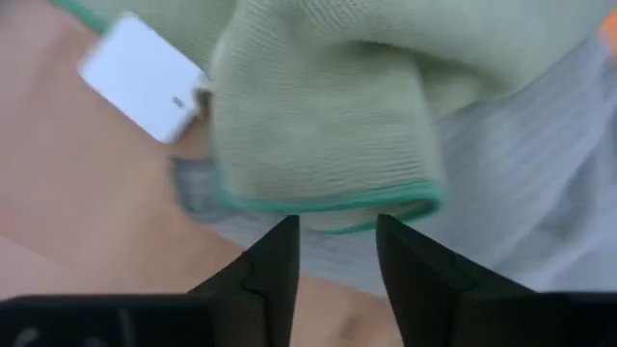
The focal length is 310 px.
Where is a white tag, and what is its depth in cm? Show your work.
Location: (138, 71)
Opposite edges: (101, 41), (192, 116)
Size in the image = √((192 - 101)² + (116 - 41)²) = 118 px
True size ≈ 4.8 cm
Depth = focal length · true size / size in the image = 310 · 4.8 / 118 = 12.6 cm
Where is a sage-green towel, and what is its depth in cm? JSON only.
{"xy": [337, 72], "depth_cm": 12.4}
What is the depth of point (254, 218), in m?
0.15
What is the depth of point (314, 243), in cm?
15.4
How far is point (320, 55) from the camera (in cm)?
12.1
